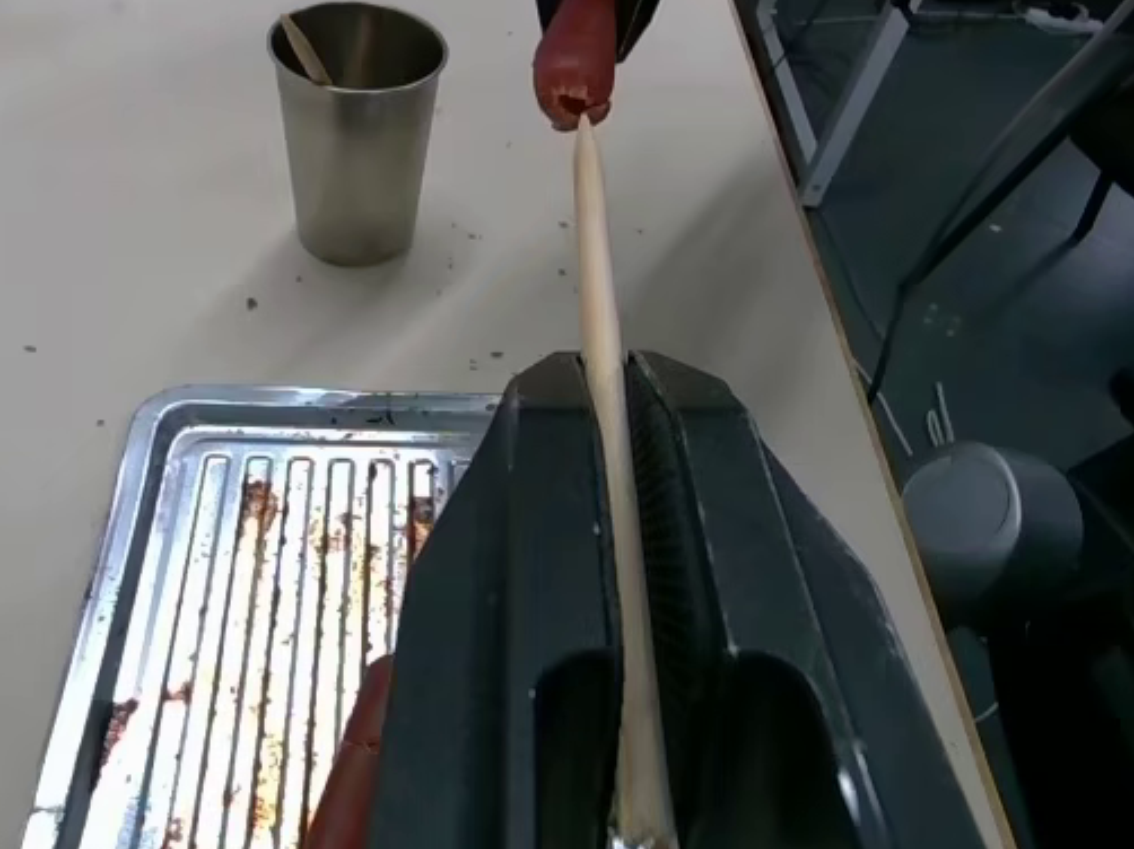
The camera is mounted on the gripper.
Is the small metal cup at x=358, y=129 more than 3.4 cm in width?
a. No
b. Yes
b.

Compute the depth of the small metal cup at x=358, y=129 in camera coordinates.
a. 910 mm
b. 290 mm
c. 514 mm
b.

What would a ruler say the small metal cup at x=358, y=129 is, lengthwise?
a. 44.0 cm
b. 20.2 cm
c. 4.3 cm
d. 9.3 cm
d.

